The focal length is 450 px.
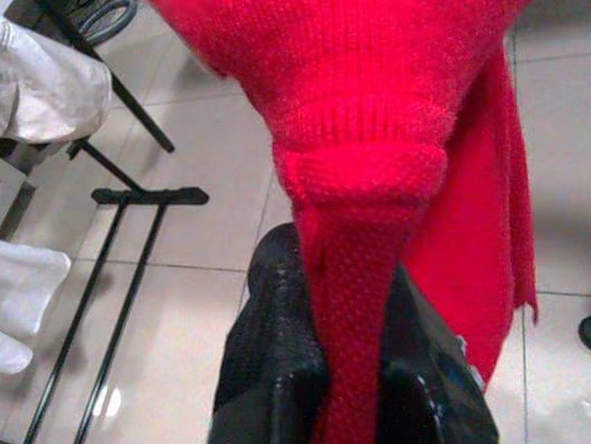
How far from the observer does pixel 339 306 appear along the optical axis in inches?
2.24

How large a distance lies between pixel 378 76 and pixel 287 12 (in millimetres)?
16

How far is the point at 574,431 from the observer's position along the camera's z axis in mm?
698

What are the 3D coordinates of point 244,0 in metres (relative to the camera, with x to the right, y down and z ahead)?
(-0.008, -0.033, 0.066)

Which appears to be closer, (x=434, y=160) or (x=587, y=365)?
(x=434, y=160)

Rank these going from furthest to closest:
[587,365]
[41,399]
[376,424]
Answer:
1. [41,399]
2. [587,365]
3. [376,424]

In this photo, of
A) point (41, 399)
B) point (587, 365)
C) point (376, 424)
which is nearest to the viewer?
point (376, 424)

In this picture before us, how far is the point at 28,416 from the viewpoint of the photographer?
0.991 m

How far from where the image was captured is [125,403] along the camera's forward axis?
3.063ft

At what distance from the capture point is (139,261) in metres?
1.070

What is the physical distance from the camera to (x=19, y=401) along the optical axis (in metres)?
1.017

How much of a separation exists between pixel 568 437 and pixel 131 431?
0.778 meters

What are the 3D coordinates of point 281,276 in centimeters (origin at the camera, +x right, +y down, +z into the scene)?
(-0.2, 0.8, 6.7)

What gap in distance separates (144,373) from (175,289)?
18.6 centimetres

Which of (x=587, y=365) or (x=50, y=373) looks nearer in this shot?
(x=587, y=365)

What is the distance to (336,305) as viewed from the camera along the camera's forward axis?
5.7 centimetres

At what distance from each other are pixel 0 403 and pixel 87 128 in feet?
2.231

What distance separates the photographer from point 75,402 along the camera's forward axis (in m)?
0.972

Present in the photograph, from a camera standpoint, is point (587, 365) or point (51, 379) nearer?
point (587, 365)

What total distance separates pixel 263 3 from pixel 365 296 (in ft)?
0.145

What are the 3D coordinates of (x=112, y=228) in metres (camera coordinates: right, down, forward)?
(-0.470, 0.016, 1.147)

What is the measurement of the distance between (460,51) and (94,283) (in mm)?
1165

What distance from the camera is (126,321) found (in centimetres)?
102.2
